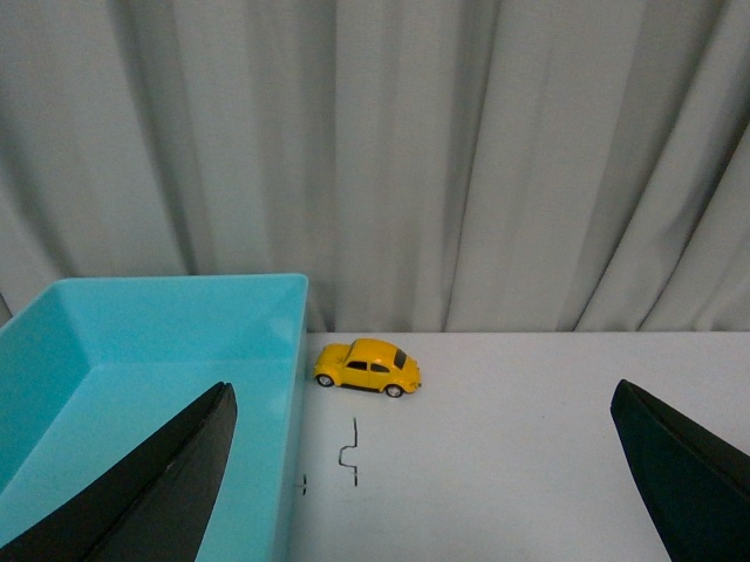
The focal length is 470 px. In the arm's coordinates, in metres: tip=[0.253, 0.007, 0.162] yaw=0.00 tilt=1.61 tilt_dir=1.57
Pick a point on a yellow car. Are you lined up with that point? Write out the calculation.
Yellow car: at (368, 363)
Going straight down, the gripper lands: below the image
Offset right in the image ~ -0.009 m
Offset up in the image ~ 0.279 m
Image right, in the arm's axes = (cos(yaw), sin(yaw)) = (cos(0.00), sin(0.00)) = (1.000, 0.000)
Image up, in the arm's axes = (-sin(yaw), cos(yaw)) = (0.000, 1.000)
Move = offset right * image right + offset up * image up = -0.009 * (1.000, 0.000) + 0.279 * (0.000, 1.000) = (-0.009, 0.279) m
Goal = tip + move = (0.253, 0.007) + (-0.009, 0.279) = (0.244, 0.286) m
Distance to move = sqrt((-0.009)**2 + 0.279**2) = 0.279 m
Lined up (within 0.02 m)? 0.279 >= 0.02, so no
